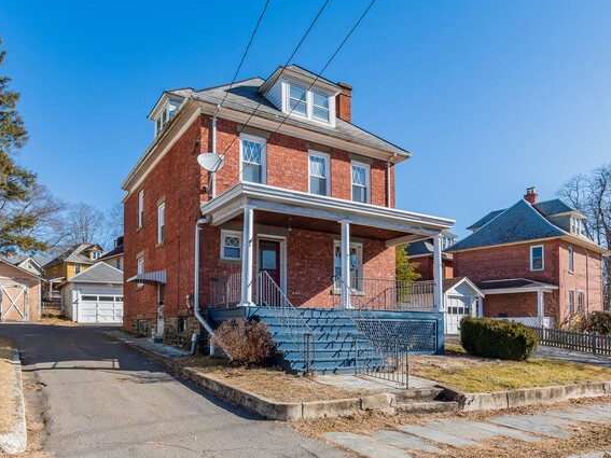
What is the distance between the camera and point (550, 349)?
20397 mm

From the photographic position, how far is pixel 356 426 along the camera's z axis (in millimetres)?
7232

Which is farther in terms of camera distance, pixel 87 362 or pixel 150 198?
pixel 150 198

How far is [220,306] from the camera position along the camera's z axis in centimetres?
1421

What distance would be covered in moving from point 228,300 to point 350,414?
680cm

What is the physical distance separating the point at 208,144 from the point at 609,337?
54.5 ft

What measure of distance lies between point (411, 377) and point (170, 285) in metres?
9.09

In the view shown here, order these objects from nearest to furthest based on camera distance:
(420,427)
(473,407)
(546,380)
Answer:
(420,427)
(473,407)
(546,380)

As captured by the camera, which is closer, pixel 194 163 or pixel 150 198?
pixel 194 163

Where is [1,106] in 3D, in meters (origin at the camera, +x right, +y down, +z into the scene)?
(-19.87, -8.04, 32.19)

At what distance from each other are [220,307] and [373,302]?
5.65 metres

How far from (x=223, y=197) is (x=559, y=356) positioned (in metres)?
13.6

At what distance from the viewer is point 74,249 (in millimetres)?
51673

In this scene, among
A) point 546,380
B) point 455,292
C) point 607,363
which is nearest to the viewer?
point 546,380

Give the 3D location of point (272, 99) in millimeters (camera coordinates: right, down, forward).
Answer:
(-1169, -4489, 17420)

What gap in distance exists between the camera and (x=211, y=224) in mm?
14415

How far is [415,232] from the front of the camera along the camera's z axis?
16366 millimetres

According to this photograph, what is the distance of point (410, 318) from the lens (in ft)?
49.3

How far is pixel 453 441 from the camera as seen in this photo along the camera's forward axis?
268 inches

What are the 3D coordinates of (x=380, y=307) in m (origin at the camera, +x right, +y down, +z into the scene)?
(2.57, 2.69, 17.12)

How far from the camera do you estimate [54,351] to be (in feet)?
45.4

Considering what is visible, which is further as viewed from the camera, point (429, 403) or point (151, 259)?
point (151, 259)

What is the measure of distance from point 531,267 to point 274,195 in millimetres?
25515
